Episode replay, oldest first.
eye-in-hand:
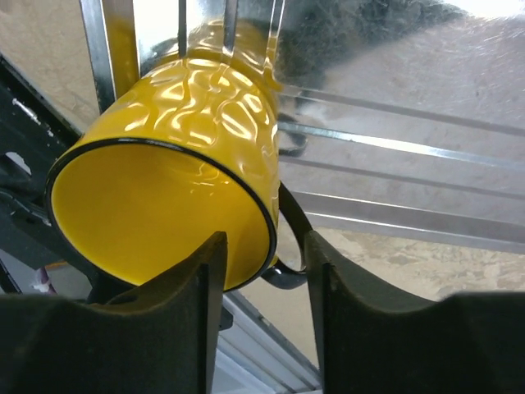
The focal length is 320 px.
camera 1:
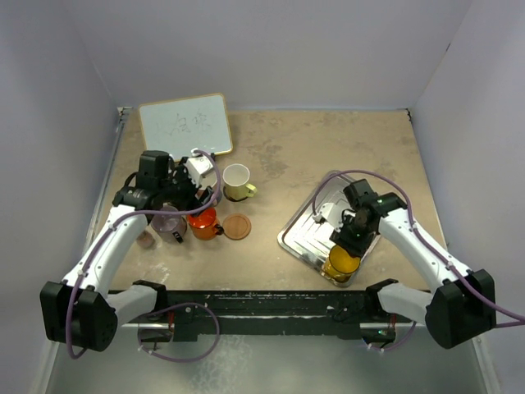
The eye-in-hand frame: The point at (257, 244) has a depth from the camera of 0.135 meters.
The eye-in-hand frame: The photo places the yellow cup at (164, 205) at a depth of 0.164 meters.
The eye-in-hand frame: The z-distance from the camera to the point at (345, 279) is 0.086 meters.
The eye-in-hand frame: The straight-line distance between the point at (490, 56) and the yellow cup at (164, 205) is 0.179 meters.
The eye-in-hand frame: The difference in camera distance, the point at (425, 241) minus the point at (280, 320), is -0.092 meters.
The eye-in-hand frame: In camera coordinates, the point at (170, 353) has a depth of 0.063 meters.
